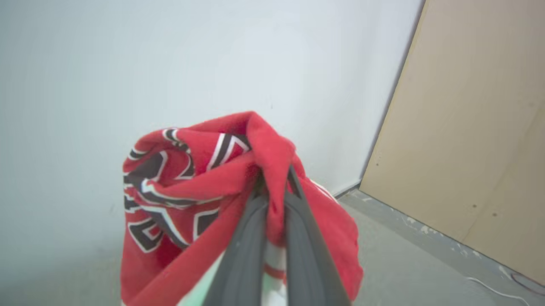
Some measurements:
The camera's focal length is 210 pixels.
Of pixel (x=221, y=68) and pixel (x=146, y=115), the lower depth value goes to pixel (x=146, y=115).
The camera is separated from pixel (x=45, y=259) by fourteen inches.
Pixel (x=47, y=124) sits twelve inches from the camera.
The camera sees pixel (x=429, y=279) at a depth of fifteen inches.
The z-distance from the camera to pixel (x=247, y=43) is eighteen inches.
